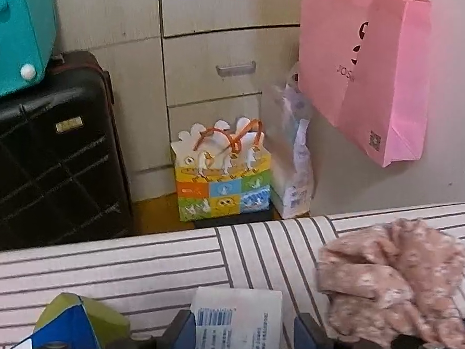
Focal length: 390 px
- the small colourful gift bag near [223, 175] real width: 245 mm
- the pink shopping bag near [366, 61] ↔ the small colourful gift bag near [223, 175] distance: 505 mm
- more distant of the small colourful gift bag near [223, 175] / the pink shopping bag near [366, 61]: The small colourful gift bag
